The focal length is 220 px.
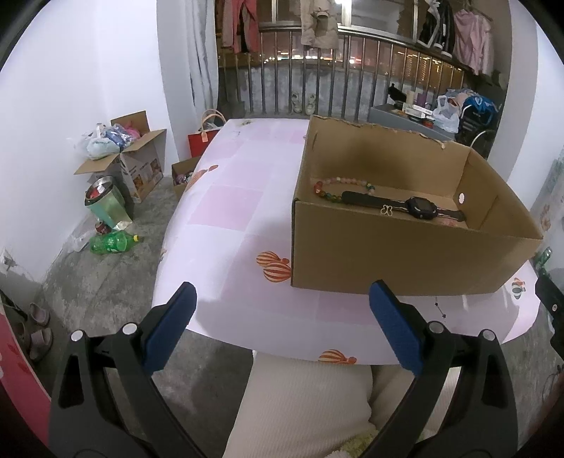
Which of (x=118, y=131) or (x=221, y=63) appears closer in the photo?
(x=118, y=131)

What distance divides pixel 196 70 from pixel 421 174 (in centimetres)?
132.9

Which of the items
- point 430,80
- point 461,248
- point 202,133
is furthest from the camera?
point 430,80

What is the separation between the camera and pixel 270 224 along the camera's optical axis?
0.943 feet

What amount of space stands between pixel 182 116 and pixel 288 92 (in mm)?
1376

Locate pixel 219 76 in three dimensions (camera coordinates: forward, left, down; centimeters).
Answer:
(191.9, 70.5, -164.4)

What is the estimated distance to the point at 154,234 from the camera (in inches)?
35.72

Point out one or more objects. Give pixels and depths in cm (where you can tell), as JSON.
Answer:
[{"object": "bead bracelet", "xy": [338, 185]}, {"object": "black watch", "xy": [405, 205], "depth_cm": 30.1}, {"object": "small gold clover charm", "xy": [386, 210]}, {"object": "pink patterned worktop", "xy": [239, 225], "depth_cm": 28.6}, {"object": "open cardboard box", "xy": [394, 260], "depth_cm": 16.1}]

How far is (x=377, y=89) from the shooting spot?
179.8cm

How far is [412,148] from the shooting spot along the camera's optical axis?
290mm

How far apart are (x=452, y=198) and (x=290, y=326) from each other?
380 millimetres

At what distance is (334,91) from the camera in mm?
1926

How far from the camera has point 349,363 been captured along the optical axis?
6.70 inches

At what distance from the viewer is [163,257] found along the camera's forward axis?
0.27 metres

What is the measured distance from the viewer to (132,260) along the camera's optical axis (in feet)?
2.59

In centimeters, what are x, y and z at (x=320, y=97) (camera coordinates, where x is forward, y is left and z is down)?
(200.6, -40.1, -136.6)

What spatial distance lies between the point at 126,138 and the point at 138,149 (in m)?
0.16

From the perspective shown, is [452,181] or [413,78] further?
[413,78]
